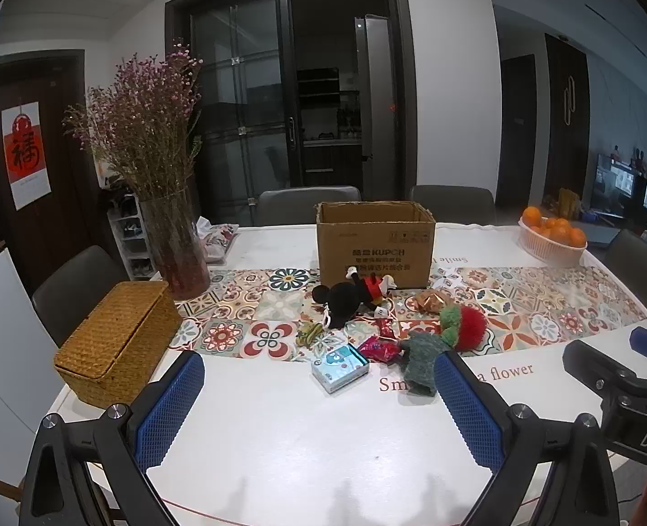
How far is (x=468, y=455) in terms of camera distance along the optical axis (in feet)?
0.84

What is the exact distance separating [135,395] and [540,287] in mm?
886

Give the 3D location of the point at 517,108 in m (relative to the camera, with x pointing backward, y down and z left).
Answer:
(-2.339, -1.873, -2.312)

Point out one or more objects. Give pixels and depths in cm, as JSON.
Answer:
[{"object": "white table", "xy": [277, 456], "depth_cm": 28.4}]

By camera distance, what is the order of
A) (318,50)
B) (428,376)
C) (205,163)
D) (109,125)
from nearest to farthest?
(428,376) → (109,125) → (205,163) → (318,50)

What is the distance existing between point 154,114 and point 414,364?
1.967 ft

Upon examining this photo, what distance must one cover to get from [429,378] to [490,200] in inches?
34.83

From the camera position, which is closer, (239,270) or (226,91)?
(239,270)

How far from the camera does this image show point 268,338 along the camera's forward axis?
47.6 centimetres

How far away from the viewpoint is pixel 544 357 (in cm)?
36.3

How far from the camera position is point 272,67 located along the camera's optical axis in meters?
1.42

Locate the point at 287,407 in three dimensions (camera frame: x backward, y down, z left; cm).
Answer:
(-35.0, 20.2, 5.0)

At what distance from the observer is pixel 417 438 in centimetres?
29.2

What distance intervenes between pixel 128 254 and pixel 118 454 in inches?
89.06

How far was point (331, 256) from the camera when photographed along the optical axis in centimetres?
54.7

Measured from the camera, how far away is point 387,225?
1.670 ft

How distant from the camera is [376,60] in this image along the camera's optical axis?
146.8 cm

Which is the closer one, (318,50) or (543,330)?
(543,330)
